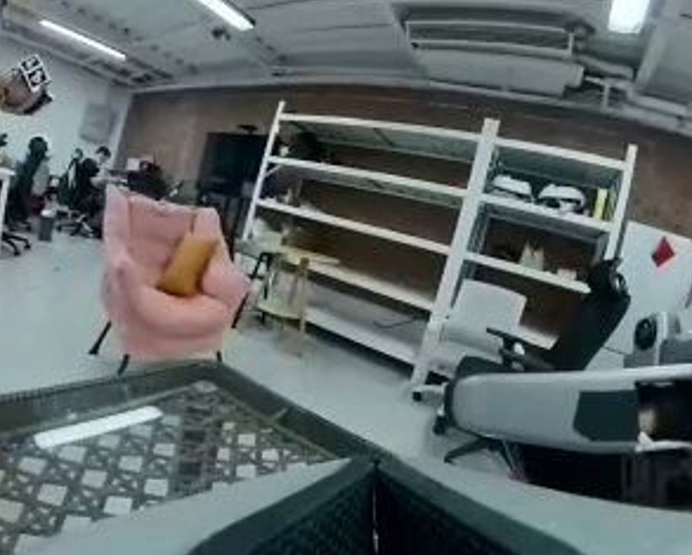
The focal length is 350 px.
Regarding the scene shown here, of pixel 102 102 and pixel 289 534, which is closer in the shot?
pixel 289 534

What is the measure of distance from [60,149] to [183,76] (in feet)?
8.140

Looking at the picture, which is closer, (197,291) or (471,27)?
(197,291)

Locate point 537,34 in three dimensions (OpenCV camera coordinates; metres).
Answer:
(1.375, -1.811, 2.126)

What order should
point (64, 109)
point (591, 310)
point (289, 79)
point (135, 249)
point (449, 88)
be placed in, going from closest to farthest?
point (591, 310)
point (135, 249)
point (449, 88)
point (289, 79)
point (64, 109)

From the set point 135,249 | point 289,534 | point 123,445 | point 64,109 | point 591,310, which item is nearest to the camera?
point 289,534

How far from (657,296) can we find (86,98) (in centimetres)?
808.9

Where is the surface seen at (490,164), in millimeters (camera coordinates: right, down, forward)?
(1061, -852, 2467)

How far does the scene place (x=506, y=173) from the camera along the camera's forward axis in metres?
2.820

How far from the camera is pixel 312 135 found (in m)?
3.467

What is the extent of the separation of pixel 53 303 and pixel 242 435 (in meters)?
2.672

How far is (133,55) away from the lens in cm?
456.8

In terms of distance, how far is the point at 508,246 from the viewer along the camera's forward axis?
262.7 cm

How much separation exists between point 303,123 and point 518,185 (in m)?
2.119

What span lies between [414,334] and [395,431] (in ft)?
4.504

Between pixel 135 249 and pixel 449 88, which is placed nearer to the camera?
pixel 135 249

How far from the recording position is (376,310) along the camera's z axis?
3496mm

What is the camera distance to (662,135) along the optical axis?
2.299 meters

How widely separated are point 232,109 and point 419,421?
4617 mm

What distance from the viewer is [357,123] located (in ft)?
9.736

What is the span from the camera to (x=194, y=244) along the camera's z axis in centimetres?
183.7

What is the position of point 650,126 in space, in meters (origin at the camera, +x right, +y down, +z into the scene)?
(2.601, -1.334, 2.342)

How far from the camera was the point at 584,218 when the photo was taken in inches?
81.74
